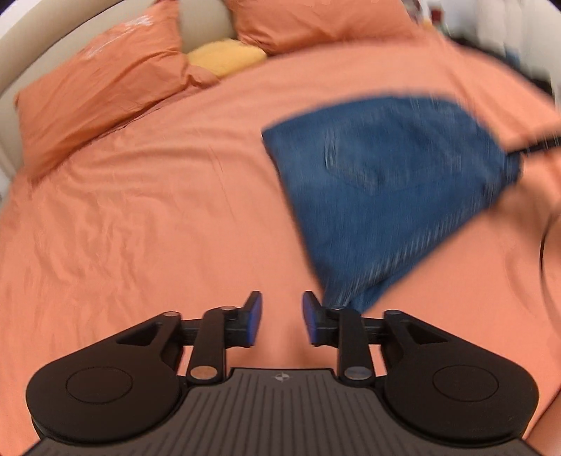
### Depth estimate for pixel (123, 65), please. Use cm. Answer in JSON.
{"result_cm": 51.3}

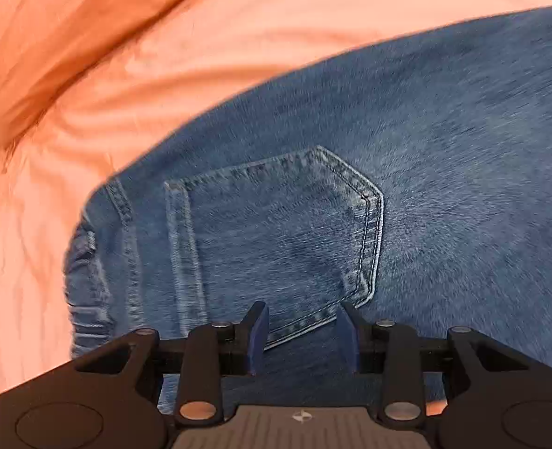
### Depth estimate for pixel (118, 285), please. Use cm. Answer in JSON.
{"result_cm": 23.0}

